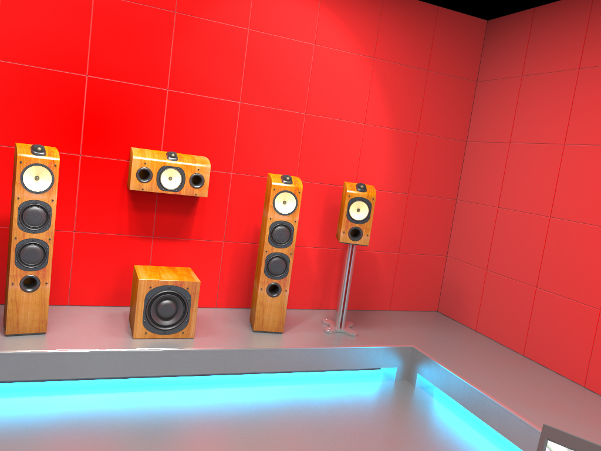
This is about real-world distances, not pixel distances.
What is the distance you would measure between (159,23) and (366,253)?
90.0 inches

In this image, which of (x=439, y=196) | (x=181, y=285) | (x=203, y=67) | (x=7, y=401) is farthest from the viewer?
(x=439, y=196)

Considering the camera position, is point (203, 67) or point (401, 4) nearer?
point (203, 67)

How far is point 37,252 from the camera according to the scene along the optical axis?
283cm

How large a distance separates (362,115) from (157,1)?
1661mm

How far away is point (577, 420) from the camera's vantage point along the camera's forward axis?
276 centimetres

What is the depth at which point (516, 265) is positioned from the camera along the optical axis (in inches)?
150

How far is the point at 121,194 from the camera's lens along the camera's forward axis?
347 cm

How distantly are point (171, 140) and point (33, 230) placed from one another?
110cm

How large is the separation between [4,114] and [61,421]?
1839 millimetres

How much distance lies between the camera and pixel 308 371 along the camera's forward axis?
11.6 ft

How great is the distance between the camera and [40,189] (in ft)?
9.16

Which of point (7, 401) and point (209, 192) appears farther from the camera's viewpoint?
point (209, 192)

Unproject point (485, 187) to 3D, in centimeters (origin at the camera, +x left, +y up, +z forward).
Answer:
(-148, 30, 418)

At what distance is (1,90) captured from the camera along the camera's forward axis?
311 centimetres

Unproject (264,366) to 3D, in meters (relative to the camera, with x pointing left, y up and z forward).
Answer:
(0.22, -0.86, 3.19)

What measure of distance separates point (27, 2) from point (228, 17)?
1.21m

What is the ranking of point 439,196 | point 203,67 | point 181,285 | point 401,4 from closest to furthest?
point 181,285 → point 203,67 → point 401,4 → point 439,196

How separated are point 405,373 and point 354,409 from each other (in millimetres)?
665

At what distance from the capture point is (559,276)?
3474 mm

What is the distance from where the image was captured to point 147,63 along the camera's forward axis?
3.39 m

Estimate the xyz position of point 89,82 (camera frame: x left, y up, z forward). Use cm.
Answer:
(133, 90, 328)

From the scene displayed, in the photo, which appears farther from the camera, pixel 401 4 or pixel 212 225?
pixel 401 4
